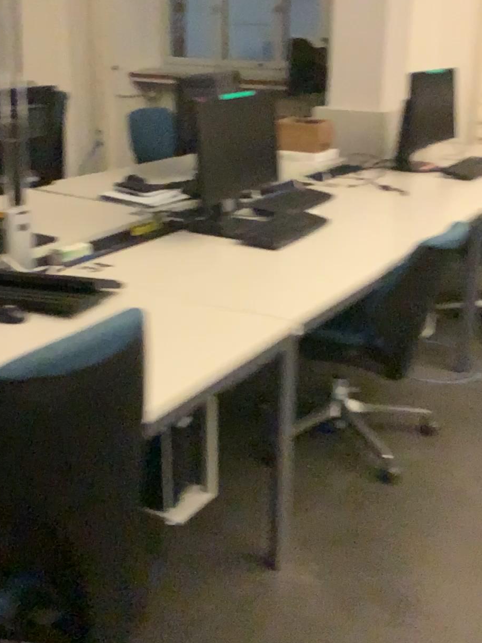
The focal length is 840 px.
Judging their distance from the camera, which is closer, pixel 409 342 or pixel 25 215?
pixel 25 215

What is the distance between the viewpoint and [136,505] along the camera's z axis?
2.44m

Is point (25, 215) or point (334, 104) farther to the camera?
point (334, 104)

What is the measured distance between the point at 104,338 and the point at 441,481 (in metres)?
1.79

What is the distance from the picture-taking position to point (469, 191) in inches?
143

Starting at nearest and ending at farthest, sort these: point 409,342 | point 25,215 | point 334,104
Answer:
point 25,215 → point 409,342 → point 334,104

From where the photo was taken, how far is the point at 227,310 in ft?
7.25

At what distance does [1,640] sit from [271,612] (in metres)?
0.85

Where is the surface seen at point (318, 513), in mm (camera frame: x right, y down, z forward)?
(240, 589, 2641)

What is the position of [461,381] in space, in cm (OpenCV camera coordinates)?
(92, 25, 353)

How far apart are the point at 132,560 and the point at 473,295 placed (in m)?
2.50

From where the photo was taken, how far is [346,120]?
4639mm

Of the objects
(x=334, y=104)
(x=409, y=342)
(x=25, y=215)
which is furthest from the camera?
(x=334, y=104)

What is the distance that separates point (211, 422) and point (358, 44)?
2.91m

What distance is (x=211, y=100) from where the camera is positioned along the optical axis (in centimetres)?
301

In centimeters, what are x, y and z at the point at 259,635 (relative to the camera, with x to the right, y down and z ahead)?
(4, 77, 213)

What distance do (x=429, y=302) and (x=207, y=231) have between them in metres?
1.64

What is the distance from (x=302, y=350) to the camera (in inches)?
131

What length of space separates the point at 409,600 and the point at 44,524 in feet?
4.10

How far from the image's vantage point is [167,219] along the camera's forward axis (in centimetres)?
309

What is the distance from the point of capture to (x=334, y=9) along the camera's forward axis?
4588 millimetres

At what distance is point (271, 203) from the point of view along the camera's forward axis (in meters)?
3.34
